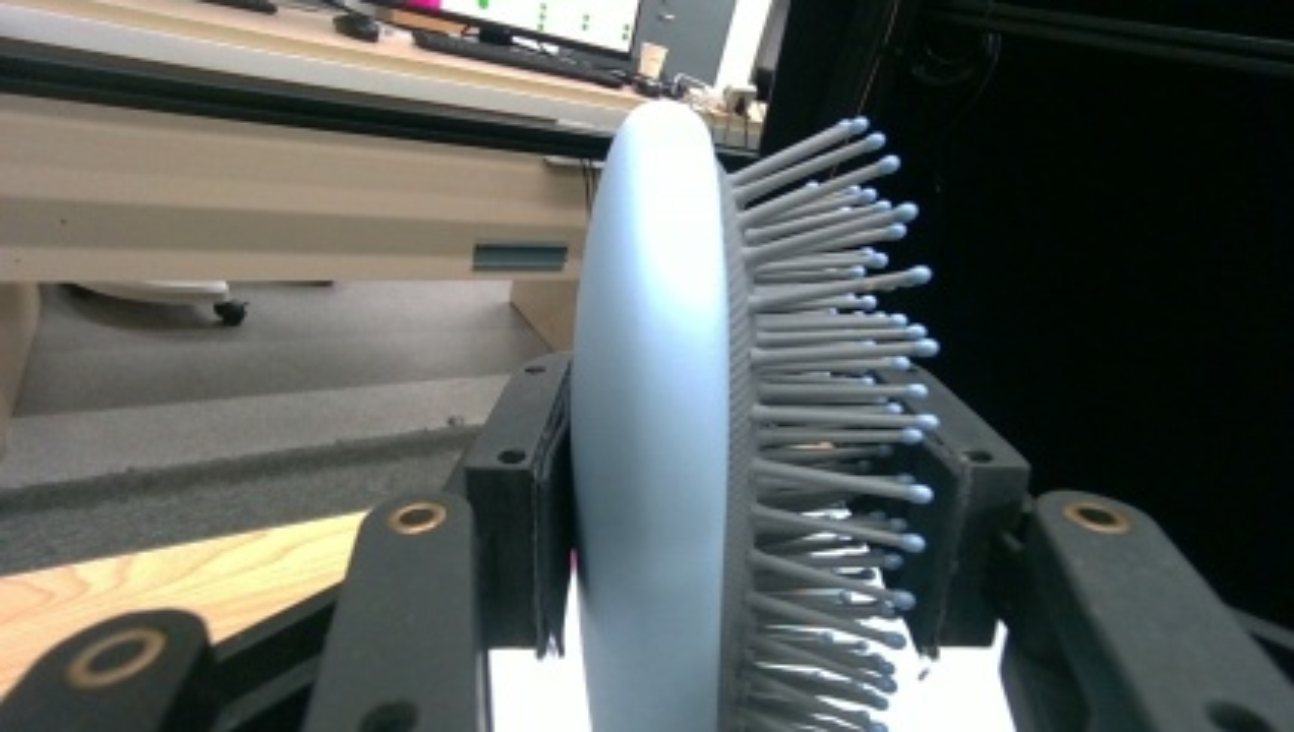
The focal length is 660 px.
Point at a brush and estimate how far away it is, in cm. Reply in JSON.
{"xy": [743, 422], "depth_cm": 7.7}
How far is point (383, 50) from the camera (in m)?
1.137
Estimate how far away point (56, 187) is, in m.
0.977
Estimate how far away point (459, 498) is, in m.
0.073
